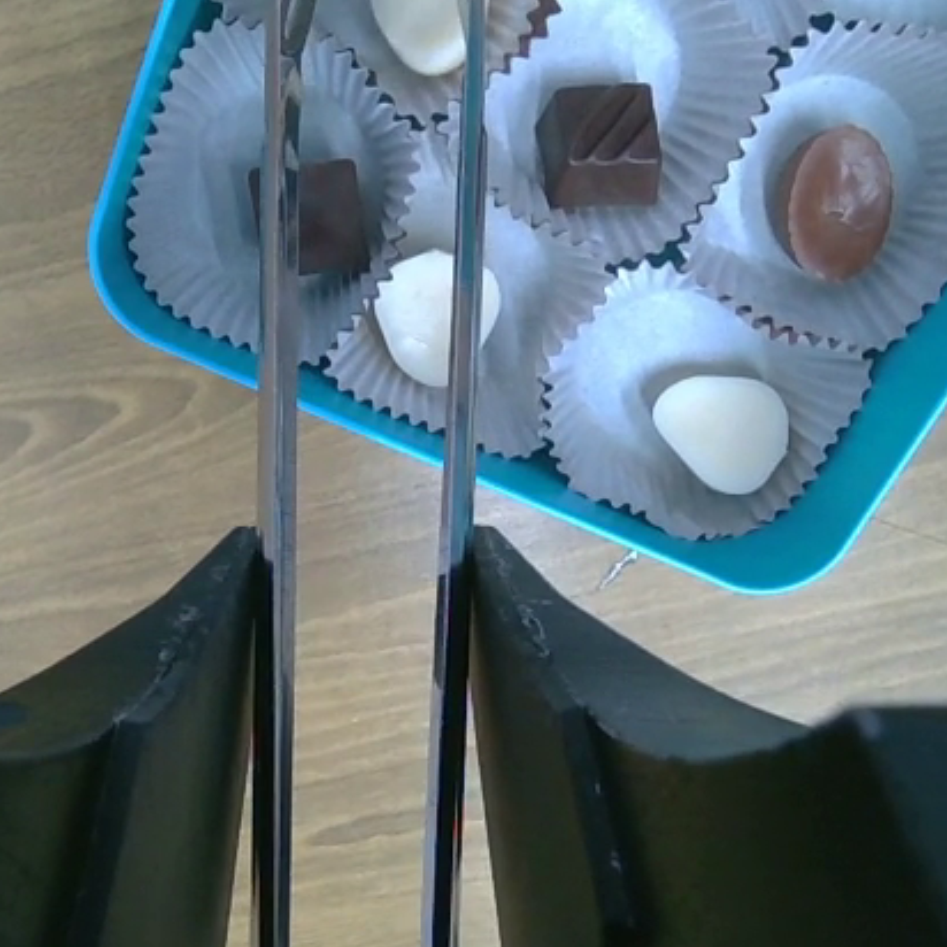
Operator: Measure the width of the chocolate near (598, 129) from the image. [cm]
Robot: It's about 2.7 centimetres across.
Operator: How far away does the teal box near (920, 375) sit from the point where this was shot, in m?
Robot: Estimated at 0.207 metres.
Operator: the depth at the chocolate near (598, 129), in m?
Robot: The depth is 0.213 metres.
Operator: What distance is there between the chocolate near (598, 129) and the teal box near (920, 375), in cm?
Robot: About 9.4 centimetres.
